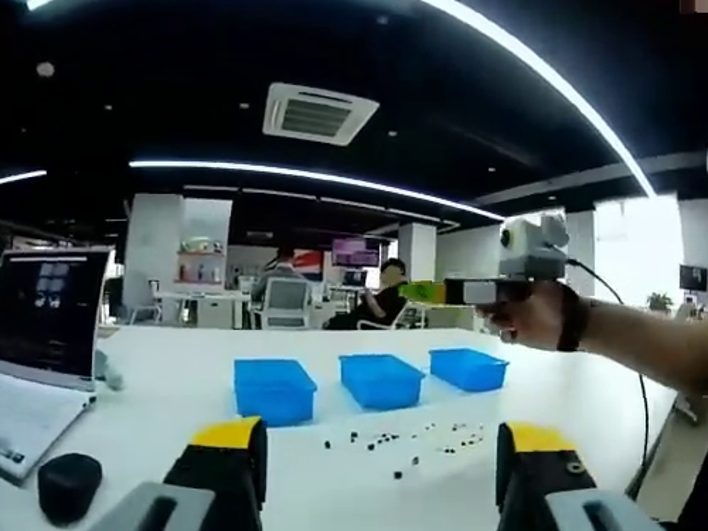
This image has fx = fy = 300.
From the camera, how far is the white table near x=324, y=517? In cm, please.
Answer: 18.7
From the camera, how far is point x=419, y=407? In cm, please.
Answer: 45.4
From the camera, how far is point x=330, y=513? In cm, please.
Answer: 19.4
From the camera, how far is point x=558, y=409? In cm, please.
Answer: 38.8
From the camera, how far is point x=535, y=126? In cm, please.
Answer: 237.5
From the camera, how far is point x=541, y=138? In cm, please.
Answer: 253.6
